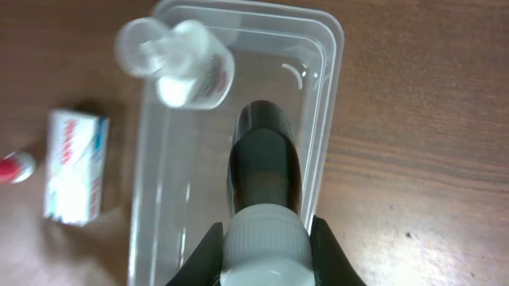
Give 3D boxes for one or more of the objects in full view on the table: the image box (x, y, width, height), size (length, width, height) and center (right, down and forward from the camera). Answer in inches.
- white box: [44, 110, 65, 116]; [4.9, 2.3, 1.1]; [-7.9, 1.1, 11.4] in

